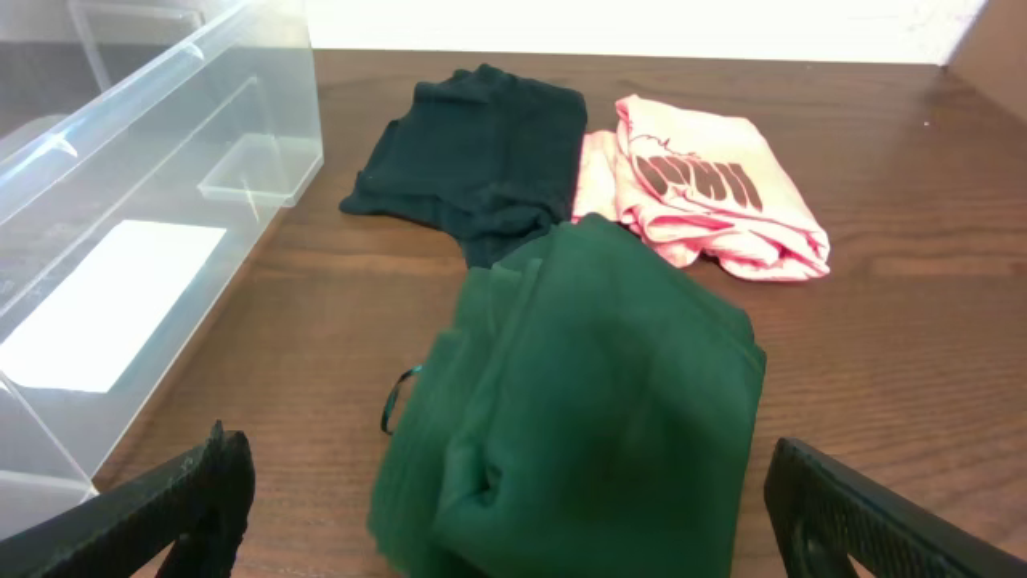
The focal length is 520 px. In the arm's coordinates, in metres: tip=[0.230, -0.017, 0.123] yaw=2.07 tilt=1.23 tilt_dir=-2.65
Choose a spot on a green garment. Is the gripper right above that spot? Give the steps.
Green garment: pixel (562, 472)
Spot straight below the gripper: below the picture
Offset right in the picture ≈ 0.018 m
Offset up in the picture ≈ 0.036 m
Picture right, in the arm's axes = (cos(yaw), sin(yaw)) = (cos(2.07), sin(2.07)) = (-0.479, 0.878)
Picture up, in the arm's axes = (-sin(yaw), cos(yaw)) = (-0.878, -0.479)
Move = offset right × picture right + offset up × picture up = 0.018 × (-0.479, 0.878) + 0.036 × (-0.878, -0.479) = (-0.040, -0.001) m
Goal = tip + move = (0.230, -0.017) + (-0.040, -0.001) = (0.190, -0.018) m
Length of the move = √((-0.040)² + (-0.001)²) = 0.040 m
Lined up (within 0.02 m)? 0.040 ≥ 0.02, so no
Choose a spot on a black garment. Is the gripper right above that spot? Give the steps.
Black garment: pixel (469, 174)
Spot straight below the gripper: below the picture
Offset right in the picture ≈ -0.027 m
Offset up in the picture ≈ 0.271 m
Picture right, in the arm's axes = (cos(yaw), sin(yaw)) = (cos(2.07), sin(2.07)) = (-0.479, 0.878)
Picture up, in the arm's axes = (-sin(yaw), cos(yaw)) = (-0.878, -0.479)
Move = offset right × picture right + offset up × picture up = -0.027 × (-0.479, 0.878) + 0.271 × (-0.878, -0.479) = (-0.225, -0.154) m
Goal = tip + move = (0.230, -0.017) + (-0.225, -0.154) = (0.005, -0.171) m
Length of the move = √((-0.225)² + (-0.154)²) = 0.273 m
Lined up (within 0.02 m)? 0.273 ≥ 0.02, so no
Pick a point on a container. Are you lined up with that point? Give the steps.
Container: pixel (162, 122)
Spot straight below the gripper: below the picture
Offset right in the picture ≈ -0.143 m
Offset up in the picture ≈ 0.155 m
Picture right, in the arm's axes = (cos(yaw), sin(yaw)) = (cos(2.07), sin(2.07)) = (-0.479, 0.878)
Picture up, in the arm's axes = (-sin(yaw), cos(yaw)) = (-0.878, -0.479)
Move = offset right × picture right + offset up × picture up = -0.143 × (-0.479, 0.878) + 0.155 × (-0.878, -0.479) = (-0.068, -0.200) m
Goal = tip + move = (0.230, -0.017) + (-0.068, -0.200) = (0.162, -0.217) m
Length of the move = √((-0.068)² + (-0.200)²) = 0.211 m
Lined up (within 0.02 m)? 0.211 ≥ 0.02, so no
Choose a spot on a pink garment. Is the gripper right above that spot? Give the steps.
Pink garment: pixel (682, 177)
Spot straight below the gripper: below the picture
Offset right in the picture ≈ 0.108 m
Offset up in the picture ≈ 0.236 m
Picture right, in the arm's axes = (cos(yaw), sin(yaw)) = (cos(2.07), sin(2.07)) = (-0.479, 0.878)
Picture up, in the arm's axes = (-sin(yaw), cos(yaw)) = (-0.878, -0.479)
Move = offset right × picture right + offset up × picture up = 0.108 × (-0.479, 0.878) + 0.236 × (-0.878, -0.479) = (-0.259, -0.018) m
Goal = tip + move = (0.230, -0.017) + (-0.259, -0.018) = (-0.029, -0.035) m
Length of the move = √((-0.259)² + (-0.018)²) = 0.260 m
Lined up (within 0.02 m)? 0.260 ≥ 0.02, so no
